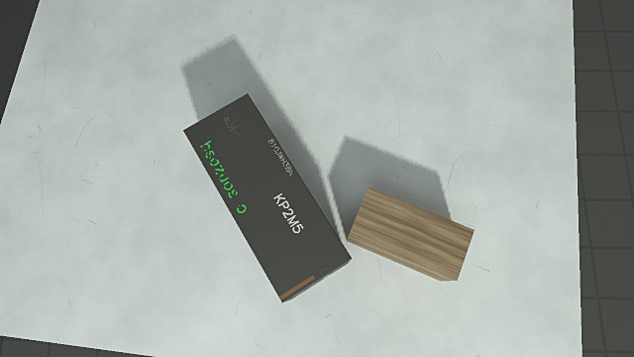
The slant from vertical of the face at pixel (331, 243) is 90°.
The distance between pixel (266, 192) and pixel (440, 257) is 5 inches.
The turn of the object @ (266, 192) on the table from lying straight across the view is 58°.
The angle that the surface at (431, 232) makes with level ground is 0°.
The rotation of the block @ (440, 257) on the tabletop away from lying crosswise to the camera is 23°.
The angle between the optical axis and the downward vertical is 14°.
